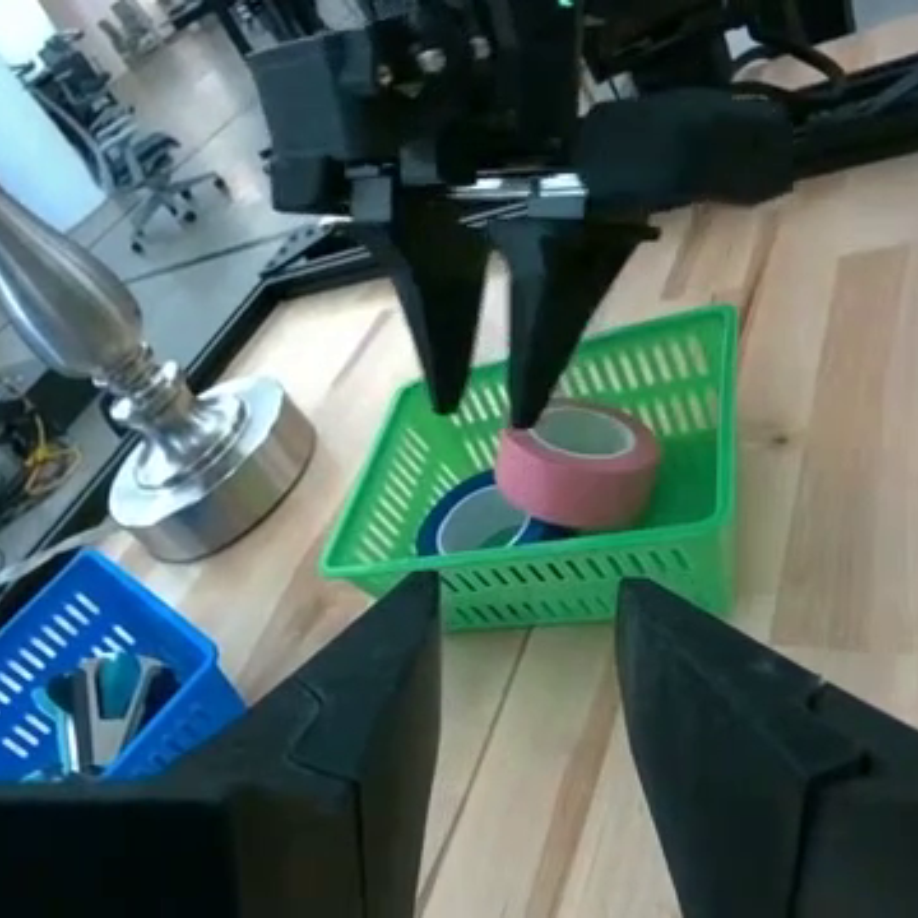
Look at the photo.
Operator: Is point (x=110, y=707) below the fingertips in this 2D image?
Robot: yes
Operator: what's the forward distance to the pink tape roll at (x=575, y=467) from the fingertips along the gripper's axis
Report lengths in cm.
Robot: 17.1 cm
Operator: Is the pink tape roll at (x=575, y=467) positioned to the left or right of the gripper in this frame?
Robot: right
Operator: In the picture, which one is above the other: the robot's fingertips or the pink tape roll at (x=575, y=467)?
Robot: the pink tape roll at (x=575, y=467)
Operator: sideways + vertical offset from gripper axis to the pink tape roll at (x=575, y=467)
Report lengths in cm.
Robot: right 3.1 cm and down 4.2 cm
